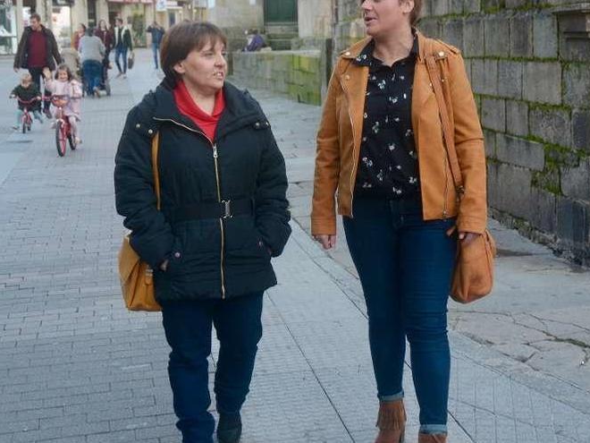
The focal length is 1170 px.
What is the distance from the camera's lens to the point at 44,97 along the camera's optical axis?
60.3 feet

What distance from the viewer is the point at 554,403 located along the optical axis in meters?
4.92

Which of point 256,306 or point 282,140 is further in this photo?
point 282,140

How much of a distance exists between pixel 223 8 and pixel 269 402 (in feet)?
99.9

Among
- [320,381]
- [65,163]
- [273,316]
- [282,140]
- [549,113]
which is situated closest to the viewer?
[320,381]

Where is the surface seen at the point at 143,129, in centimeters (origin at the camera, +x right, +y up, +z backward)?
(-52, 32, -403)

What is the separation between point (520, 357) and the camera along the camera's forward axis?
18.5 ft

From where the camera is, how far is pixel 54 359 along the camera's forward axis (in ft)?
19.3

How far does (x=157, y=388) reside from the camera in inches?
210

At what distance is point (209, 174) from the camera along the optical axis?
4077 millimetres

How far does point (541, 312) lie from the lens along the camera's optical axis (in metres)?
6.47

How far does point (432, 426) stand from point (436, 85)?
1204 millimetres

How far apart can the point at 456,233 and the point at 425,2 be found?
23.6ft

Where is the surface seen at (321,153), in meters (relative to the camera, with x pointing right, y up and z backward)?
(0.10, 0.25, -4.40)

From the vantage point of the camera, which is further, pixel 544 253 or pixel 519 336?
pixel 544 253

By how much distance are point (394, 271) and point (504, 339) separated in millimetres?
1884

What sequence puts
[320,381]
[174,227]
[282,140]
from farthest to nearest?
[282,140] → [320,381] → [174,227]

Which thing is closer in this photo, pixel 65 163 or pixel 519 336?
pixel 519 336

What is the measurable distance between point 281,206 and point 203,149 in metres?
0.38

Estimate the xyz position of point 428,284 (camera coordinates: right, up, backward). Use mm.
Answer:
(468, -219, -4109)

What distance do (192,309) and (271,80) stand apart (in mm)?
23895

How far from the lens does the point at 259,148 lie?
4.20 m

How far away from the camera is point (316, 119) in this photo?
20.1 m
